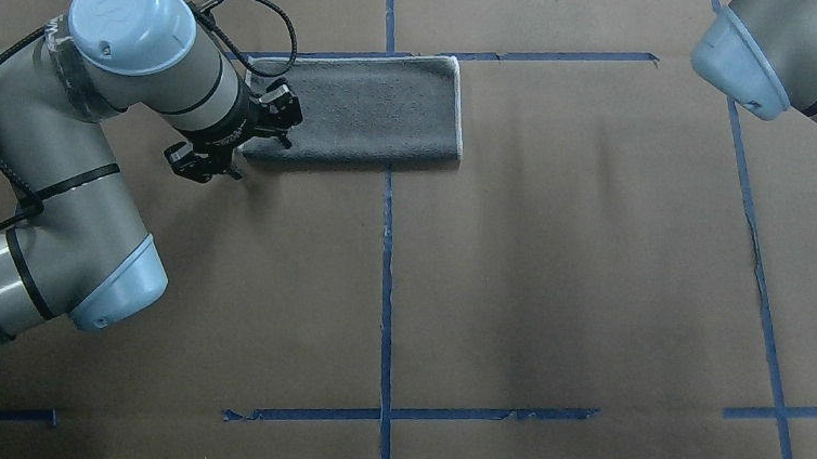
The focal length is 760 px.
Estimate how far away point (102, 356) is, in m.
0.770
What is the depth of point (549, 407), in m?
0.759
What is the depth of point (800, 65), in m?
0.498
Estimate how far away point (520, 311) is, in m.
0.792
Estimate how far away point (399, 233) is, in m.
0.823
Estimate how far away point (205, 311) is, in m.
0.790
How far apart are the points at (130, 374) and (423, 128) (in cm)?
39.9
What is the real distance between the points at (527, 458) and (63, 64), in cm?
55.1
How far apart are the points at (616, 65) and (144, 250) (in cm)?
57.8
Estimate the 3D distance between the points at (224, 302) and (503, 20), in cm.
45.8
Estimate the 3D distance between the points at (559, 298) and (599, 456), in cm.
15.7
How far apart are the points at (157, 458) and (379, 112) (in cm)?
42.2
